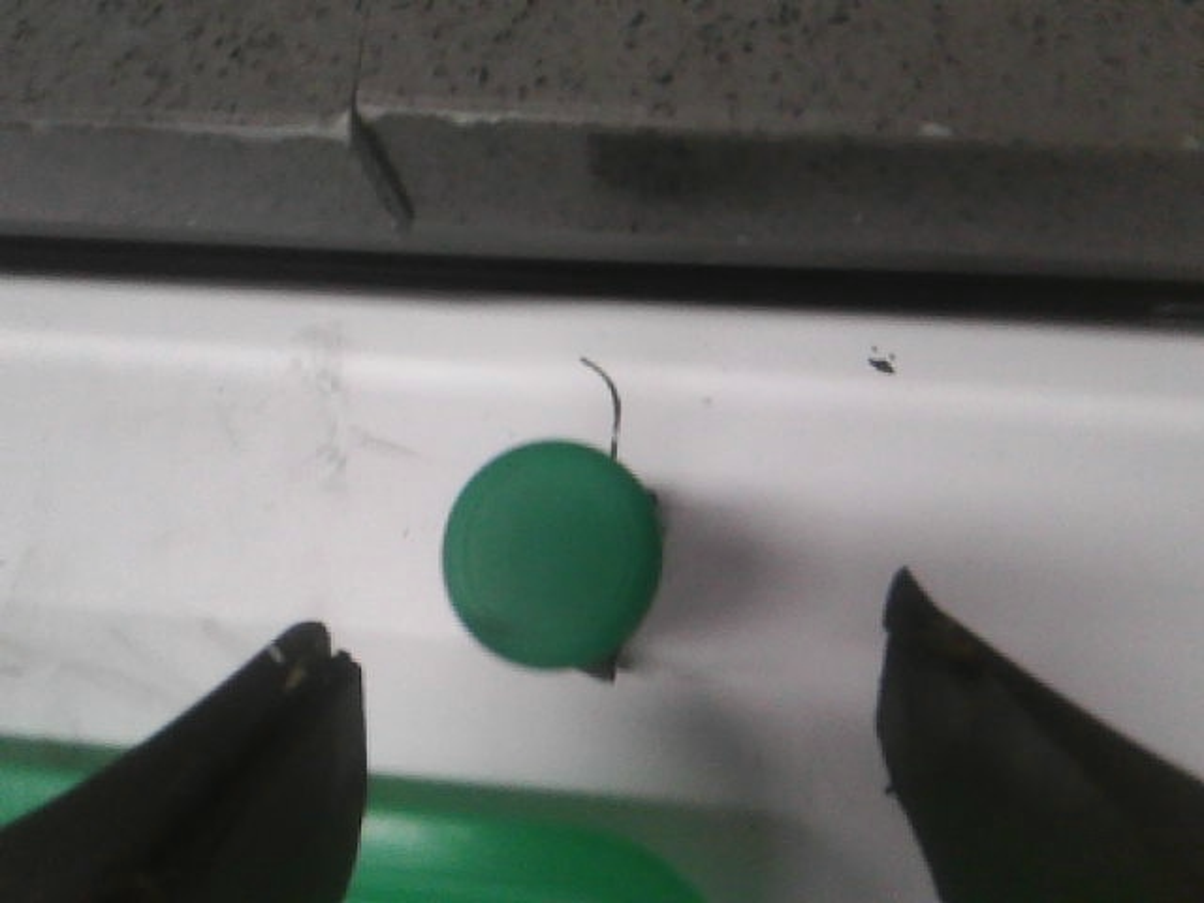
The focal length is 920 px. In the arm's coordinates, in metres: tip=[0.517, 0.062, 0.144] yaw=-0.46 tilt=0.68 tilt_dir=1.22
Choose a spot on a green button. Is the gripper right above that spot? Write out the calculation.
Green button: at (554, 535)
Where the gripper would land: (658, 705)
Gap right in the image ≈ -0.014 m
Gap up in the image ≈ 0.026 m
Image right, in the arm's axes = (cos(yaw), sin(yaw)) = (cos(-0.46), sin(-0.46)) = (0.896, -0.444)
Image up, in the arm's axes = (-sin(yaw), cos(yaw)) = (0.444, 0.896)
Move = gap right * image right + gap up * image up = -0.014 * (0.896, -0.444) + 0.026 * (0.444, 0.896) = (-0.001, 0.030) m
New position = tip + move = (0.517, 0.062) + (-0.001, 0.030) = (0.516, 0.092) m
Length of the move = sqrt((-0.001)^2 + 0.030^2) = 0.030 m
Lined up (within 0.02 m)? 0.030 >= 0.02, so no
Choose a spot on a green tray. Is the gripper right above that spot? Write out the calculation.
Green tray: at (427, 851)
Where the gripper would land: (658, 705)
Gap right in the image ≈ -0.045 m
Gap up in the image ≈ -0.027 m
Image right, in the arm's axes = (cos(yaw), sin(yaw)) = (cos(-0.46), sin(-0.46)) = (0.896, -0.444)
Image up, in the arm's axes = (-sin(yaw), cos(yaw)) = (0.444, 0.896)
Move = gap right * image right + gap up * image up = -0.045 * (0.896, -0.444) + (-0.027) * (0.444, 0.896) = (-0.052, -0.004) m
New position = tip + move = (0.517, 0.062) + (-0.052, -0.004) = (0.465, 0.058) m
Length of the move = sqrt((-0.052)^2 + (-0.004)^2) = 0.052 m
Lined up (within 0.02 m)? 0.052 >= 0.02, so no
